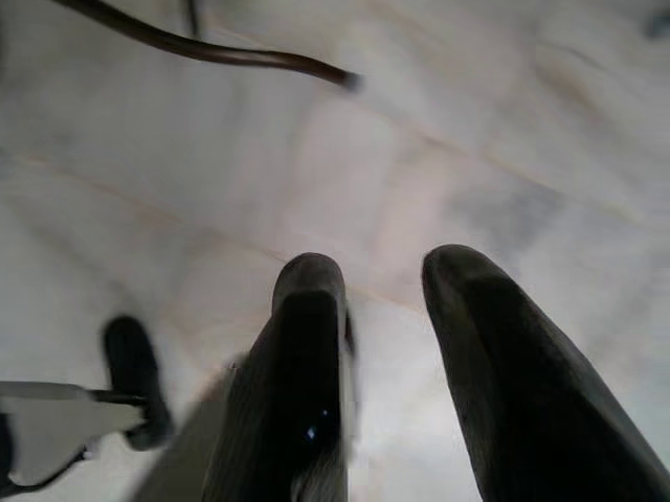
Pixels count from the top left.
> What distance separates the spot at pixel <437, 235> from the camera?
~65.1 cm
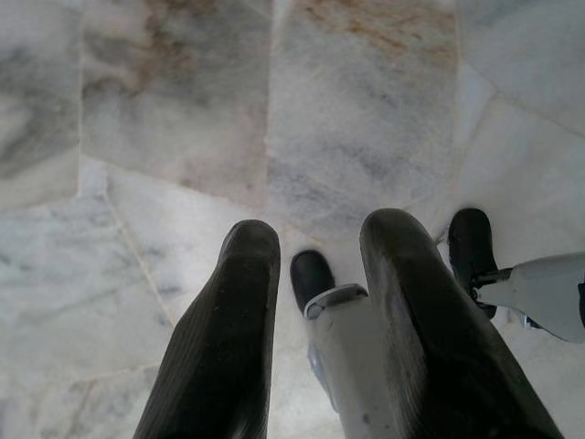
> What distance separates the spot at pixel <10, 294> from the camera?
~65.1 cm
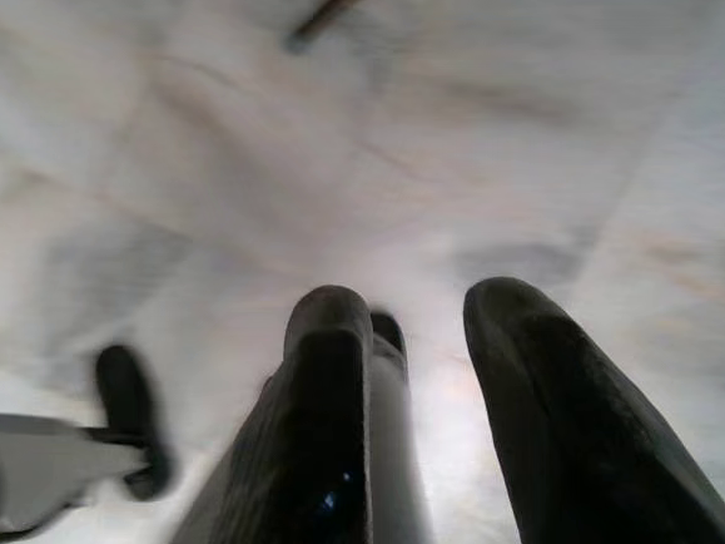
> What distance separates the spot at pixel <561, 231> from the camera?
~62.5 cm
